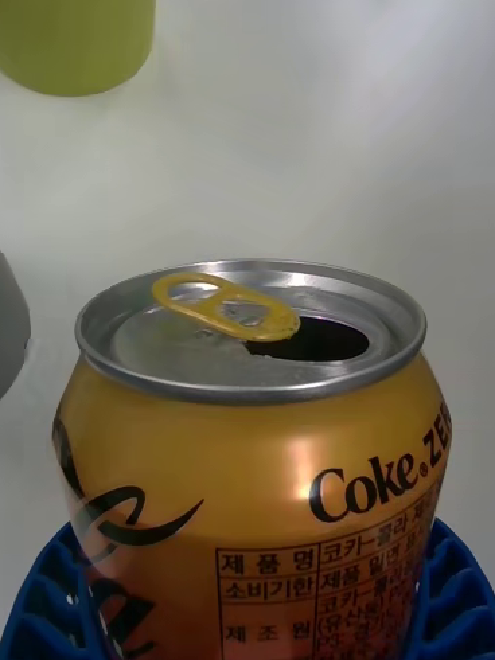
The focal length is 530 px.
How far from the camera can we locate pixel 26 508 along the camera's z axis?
0.39m

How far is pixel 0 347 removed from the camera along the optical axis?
36.3 centimetres

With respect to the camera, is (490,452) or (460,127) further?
(460,127)

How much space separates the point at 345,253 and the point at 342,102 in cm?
16.6

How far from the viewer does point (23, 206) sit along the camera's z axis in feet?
1.50

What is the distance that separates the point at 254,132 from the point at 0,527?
40.3 cm

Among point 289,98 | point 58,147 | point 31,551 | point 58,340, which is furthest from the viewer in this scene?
point 289,98

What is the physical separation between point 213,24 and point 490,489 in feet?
1.69

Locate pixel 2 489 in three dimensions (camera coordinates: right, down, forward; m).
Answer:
(-0.182, 0.119, 0.391)

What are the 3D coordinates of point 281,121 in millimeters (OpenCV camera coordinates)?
(34, -203, 518)

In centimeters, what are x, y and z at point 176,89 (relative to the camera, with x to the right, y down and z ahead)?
(-6.8, -23.1, 51.2)

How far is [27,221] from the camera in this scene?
453mm

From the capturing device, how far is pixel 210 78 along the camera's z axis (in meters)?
0.52

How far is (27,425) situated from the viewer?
0.41 metres

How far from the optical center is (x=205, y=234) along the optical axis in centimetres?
47.3

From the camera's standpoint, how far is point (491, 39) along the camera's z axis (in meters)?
0.59

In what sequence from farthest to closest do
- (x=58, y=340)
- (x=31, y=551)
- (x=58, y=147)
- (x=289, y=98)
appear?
(x=289, y=98), (x=58, y=147), (x=58, y=340), (x=31, y=551)

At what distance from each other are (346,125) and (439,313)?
209 millimetres

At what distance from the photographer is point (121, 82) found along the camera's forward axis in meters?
0.50

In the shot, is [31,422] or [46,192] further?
[46,192]

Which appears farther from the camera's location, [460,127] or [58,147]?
[460,127]

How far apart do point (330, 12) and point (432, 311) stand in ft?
1.12

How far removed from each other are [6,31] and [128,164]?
0.433 feet
